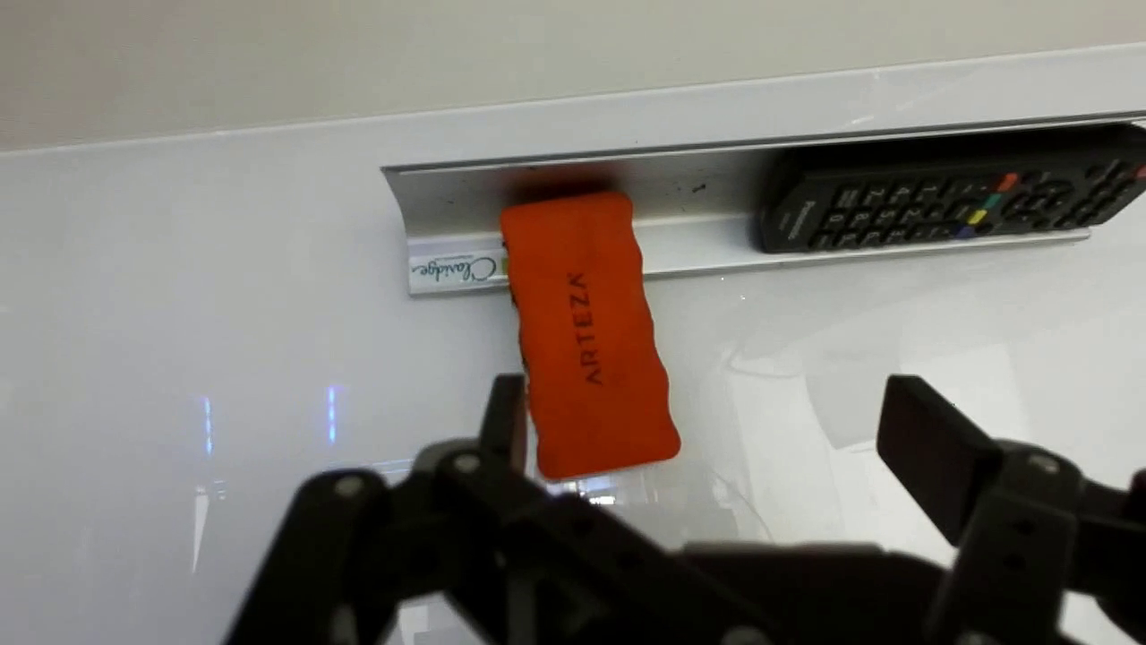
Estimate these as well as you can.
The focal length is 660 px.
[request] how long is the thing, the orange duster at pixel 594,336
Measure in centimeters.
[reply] I'd put the orange duster at pixel 594,336 at 11.2 centimeters.
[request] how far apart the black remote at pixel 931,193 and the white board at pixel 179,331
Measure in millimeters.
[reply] Close to 317 millimeters.
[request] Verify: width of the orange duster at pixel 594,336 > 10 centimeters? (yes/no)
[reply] no
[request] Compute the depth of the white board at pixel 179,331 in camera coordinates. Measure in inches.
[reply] Depth: 11.2 inches.
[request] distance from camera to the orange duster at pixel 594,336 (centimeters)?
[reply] About 25.6 centimeters.
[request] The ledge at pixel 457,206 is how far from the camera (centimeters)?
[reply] That's 26.8 centimeters.
